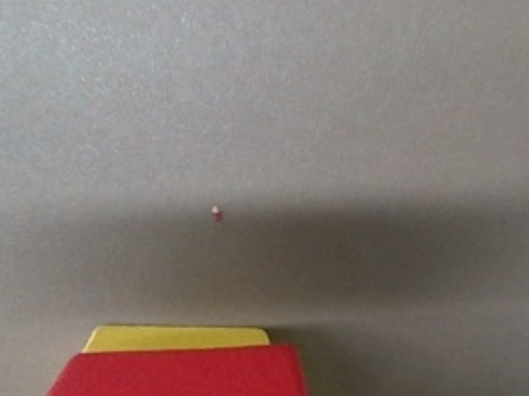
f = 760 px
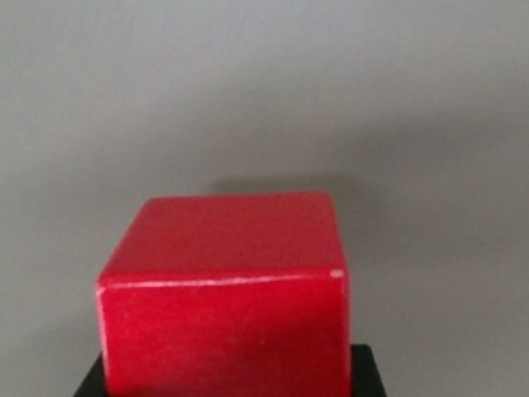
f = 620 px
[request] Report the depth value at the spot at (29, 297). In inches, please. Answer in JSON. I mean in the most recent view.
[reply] {"result_in": 8.5}
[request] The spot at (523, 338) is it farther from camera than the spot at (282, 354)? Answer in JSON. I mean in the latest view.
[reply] {"result": true}
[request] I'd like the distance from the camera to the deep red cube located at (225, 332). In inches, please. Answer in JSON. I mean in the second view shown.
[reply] {"result_in": 4.8}
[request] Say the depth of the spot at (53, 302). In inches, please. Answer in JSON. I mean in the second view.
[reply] {"result_in": 8.5}
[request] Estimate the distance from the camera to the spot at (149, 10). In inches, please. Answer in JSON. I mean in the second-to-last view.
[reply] {"result_in": 8.0}
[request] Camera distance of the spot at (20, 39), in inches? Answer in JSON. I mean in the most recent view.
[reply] {"result_in": 7.5}
